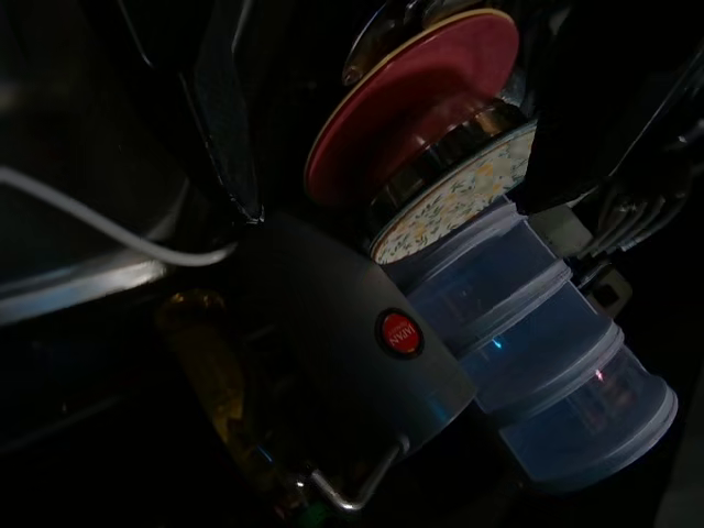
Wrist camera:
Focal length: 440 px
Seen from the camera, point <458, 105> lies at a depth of 0.342 metres.
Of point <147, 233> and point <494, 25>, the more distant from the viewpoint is point <147, 233>.
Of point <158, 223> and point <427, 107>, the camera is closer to point <427, 107>.
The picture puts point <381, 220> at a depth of 0.355 metres.
